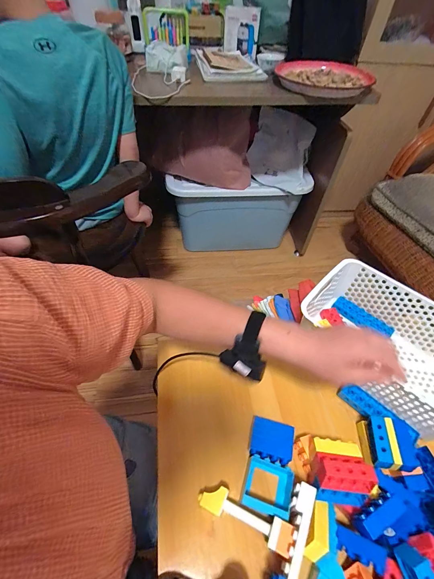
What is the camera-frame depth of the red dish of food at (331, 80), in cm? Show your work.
Edges: (274, 74), (375, 80)
Physical span across the view: about 32.5 cm
Apparent span = sqrt((375 - 274)^2 + (80 - 74)^2) = 101 px
Focal length: about 270 px
Depth = focal length * physical span / apparent span = 270 * 32.5 / 101 = 86.9 cm
